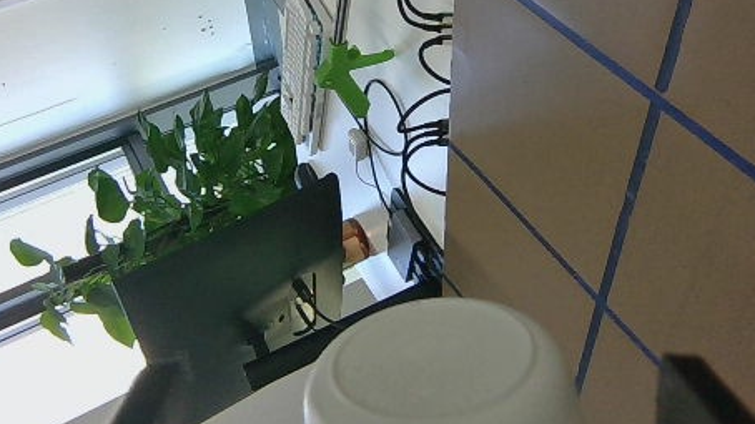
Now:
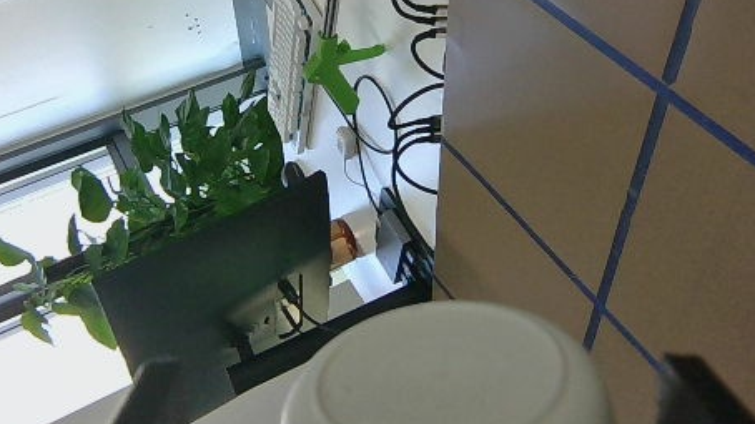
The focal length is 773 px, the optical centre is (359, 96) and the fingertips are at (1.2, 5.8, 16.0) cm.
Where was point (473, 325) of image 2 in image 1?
[461, 317]
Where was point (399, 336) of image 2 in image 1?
[400, 327]
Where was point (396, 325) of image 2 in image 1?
[397, 318]
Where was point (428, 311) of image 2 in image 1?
[424, 307]
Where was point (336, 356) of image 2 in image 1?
[348, 343]
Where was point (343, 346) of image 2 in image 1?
[352, 336]
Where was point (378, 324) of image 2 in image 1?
[381, 318]
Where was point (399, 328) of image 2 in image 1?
[400, 321]
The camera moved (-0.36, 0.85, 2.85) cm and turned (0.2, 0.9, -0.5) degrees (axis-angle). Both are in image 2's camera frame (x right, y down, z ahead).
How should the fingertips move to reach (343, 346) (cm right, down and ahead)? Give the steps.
Same point in image 1: (352, 336)
Lens distortion: small
With the camera's turn undone = (352, 336) rotated by (-0.2, -0.9, 0.5) degrees = (338, 339)
Disparity in y = 339 - 346 = -7 px, too small to triangulate
Estimated depth: about 14.3 cm
Right of the camera = (x - centre x) * depth / focal length = (343 - 359) * 14.3 / 773 = -0.3 cm
Down from the camera = (y - centre y) * depth / focal length = (346 - 96) * 14.3 / 773 = 4.6 cm
Offset = (right, down, depth) - fingertips = (-0.3, 4.6, 14.3) - (1.2, 5.8, 16.0) = (-1.5, -1.2, -1.7) cm
Between the fingers? maybe
